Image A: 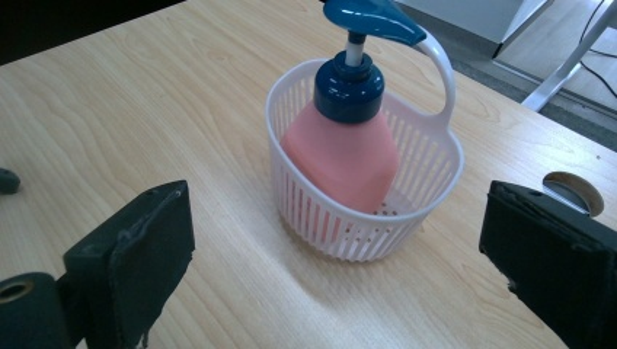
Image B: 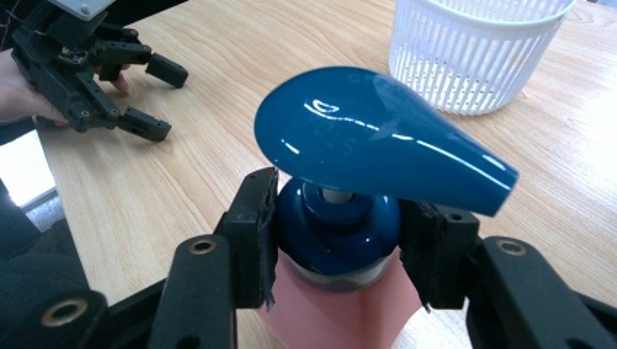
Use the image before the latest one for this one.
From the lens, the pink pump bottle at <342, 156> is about 18.2 cm away.
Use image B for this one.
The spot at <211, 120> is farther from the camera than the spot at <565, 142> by 6.1 cm.
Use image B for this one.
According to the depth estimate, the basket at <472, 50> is 22.9 cm from the camera.
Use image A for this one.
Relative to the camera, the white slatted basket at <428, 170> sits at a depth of 21.7 cm.
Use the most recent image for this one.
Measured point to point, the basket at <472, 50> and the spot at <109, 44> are 32.0 cm apart.
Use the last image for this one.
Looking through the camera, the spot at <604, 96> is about 28.5 cm away.
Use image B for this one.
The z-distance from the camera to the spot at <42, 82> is 25.3 cm.
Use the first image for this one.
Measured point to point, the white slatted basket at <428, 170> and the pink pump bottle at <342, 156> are 7.2 cm apart.
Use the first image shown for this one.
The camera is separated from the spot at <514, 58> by 143.9 cm.
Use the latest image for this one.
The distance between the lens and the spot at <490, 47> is 22.1 cm.
